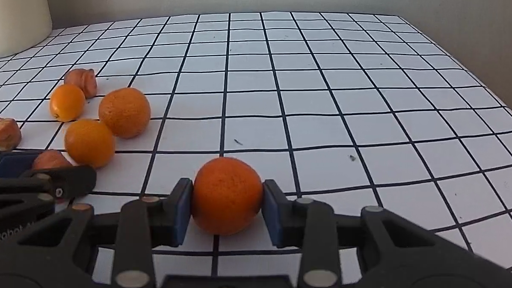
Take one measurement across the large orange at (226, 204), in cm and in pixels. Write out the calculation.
Real span ≈ 3.4 cm
Edges: (223, 234), (231, 158)
Span in the image = √((231 - 223)² + (234 - 158)²) = 76 px
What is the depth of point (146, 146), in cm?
22.8
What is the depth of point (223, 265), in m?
0.15
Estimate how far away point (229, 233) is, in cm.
13.4
